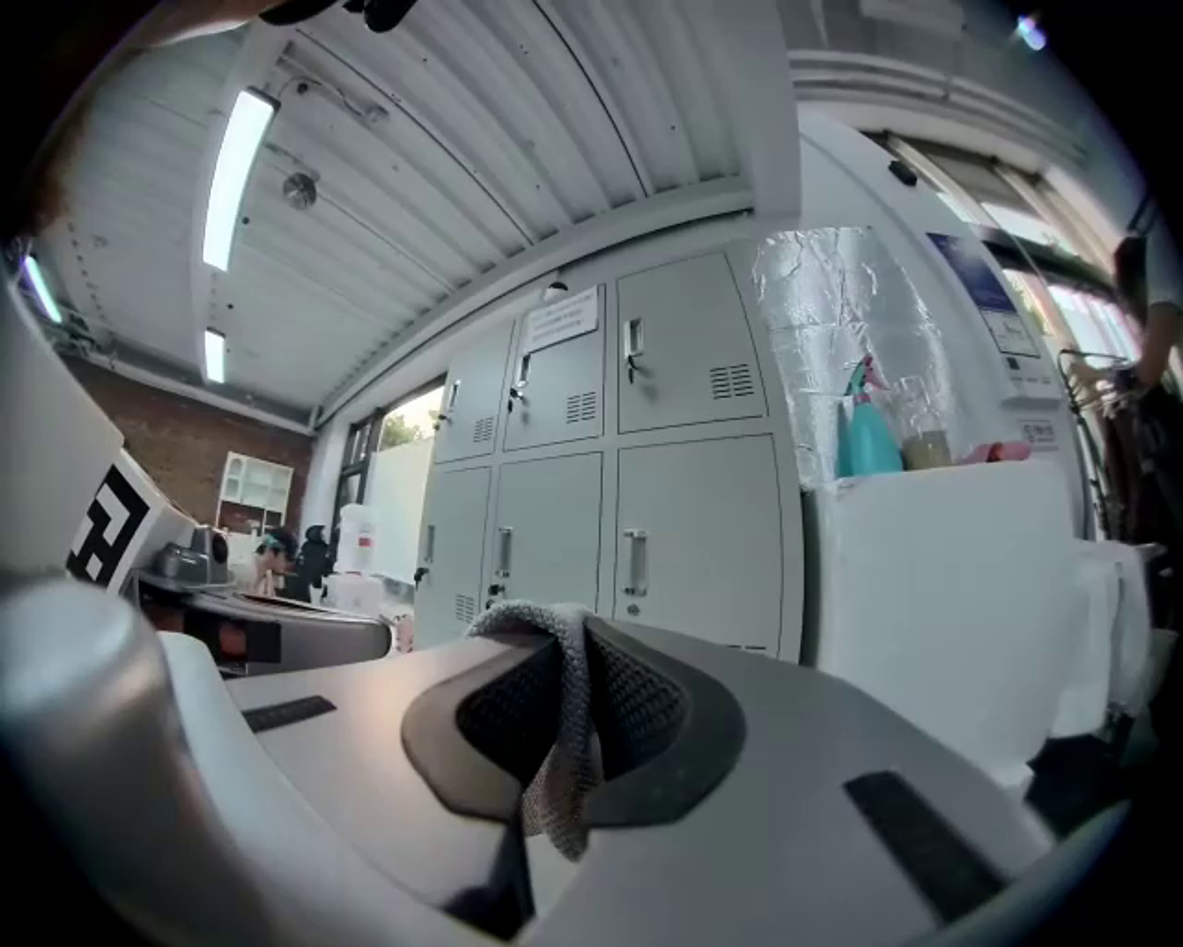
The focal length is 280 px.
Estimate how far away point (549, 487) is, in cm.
56.2
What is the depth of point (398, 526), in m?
2.076
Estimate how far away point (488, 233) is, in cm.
132.0
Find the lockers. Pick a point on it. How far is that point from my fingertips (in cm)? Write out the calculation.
Where the fingertips would meet: at (573, 611), depth ≈ 10.7 cm
Lockers: at (629, 481), depth ≈ 48.8 cm
Forward = object depth - fingertip depth = 48.8 - 10.7 = 38.1 cm
Right of the fingertips ≈ 7.6 cm
Down from the fingertips ≈ -4.9 cm
Straight-line distance = sqrt(forward^2 + right^2 + down^2) = sqrt(38.1^2 + 7.6^2 + (-4.9)^2) = 39.2 cm
